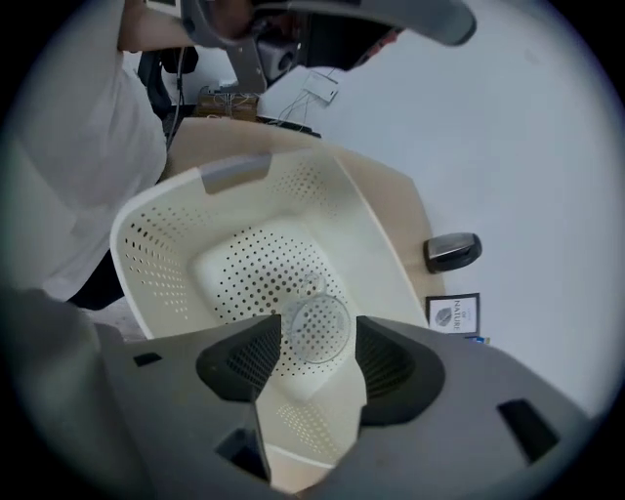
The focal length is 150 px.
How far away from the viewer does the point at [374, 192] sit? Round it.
18 inches
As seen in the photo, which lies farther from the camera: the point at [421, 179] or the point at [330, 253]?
the point at [421, 179]
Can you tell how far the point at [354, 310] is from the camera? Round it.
11 inches
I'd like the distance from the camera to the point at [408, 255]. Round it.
18 inches
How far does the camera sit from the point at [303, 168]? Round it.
7 inches
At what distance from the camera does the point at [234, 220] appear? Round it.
8 inches
